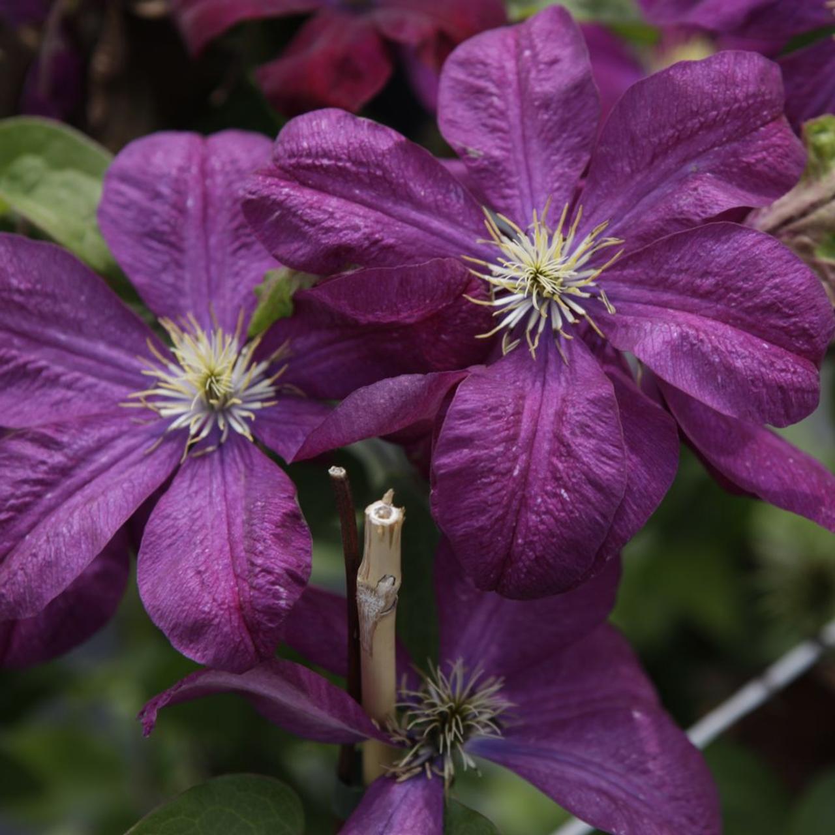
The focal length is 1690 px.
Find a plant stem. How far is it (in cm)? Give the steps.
Pixel: (349, 599)
Edge pixels: (340, 467), (349, 783)
Apparent size = √((349 - 340)² + (783 - 467)²) = 316 px
Actual size ≈ 6.6 cm
Distance = focal length × actual size / apparent size = 1690 × 6.6 / 316 = 35.3 cm
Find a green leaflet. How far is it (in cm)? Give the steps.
Pixel: (276, 297)
Edge pixels: (248, 334), (295, 271)
Apparent size = √((295 - 248)² + (334 - 271)²) = 79 px
Actual size ≈ 1.8 cm
Distance = focal length × actual size / apparent size = 1690 × 1.8 / 79 = 38.5 cm
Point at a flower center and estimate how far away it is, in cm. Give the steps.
Pixel: (208, 382)
Edge pixels: (143, 372), (276, 393)
Apparent size = √((276 - 143)² + (393 - 372)²) = 135 px
Actual size ≈ 3.1 cm
Distance = focal length × actual size / apparent size = 1690 × 3.1 / 135 = 38.8 cm
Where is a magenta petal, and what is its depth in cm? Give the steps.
Pixel: (530, 471)
Edge pixels: (509, 596), (549, 340)
Apparent size = √((549 - 509)² + (596 - 340)²) = 259 px
Actual size ≈ 5.2 cm
Distance = focal length × actual size / apparent size = 1690 × 5.2 / 259 = 33.9 cm
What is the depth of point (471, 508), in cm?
33.5
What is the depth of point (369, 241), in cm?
36.0
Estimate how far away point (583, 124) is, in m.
0.38
